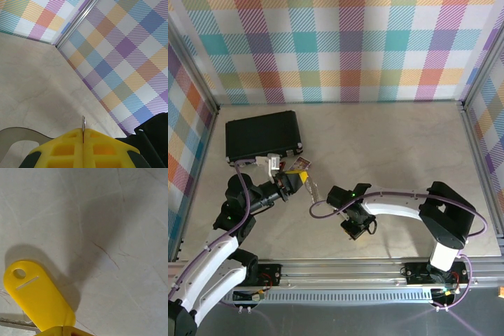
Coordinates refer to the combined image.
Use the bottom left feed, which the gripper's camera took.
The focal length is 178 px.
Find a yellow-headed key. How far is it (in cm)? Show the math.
Location: (37, 296)
Edges: (22, 309), (55, 286)
Apparent size = √((55 - 22)² + (309 - 286)²) = 40 px
Real size ≈ 2.1 cm
Distance from the camera = focal length · real size / apparent size = 178 · 2.1 / 40 = 9.3 cm
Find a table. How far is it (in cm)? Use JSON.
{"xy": [134, 251], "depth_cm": 8.0}
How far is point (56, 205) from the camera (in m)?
0.072
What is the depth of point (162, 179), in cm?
6.6
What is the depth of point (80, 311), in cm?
9.7
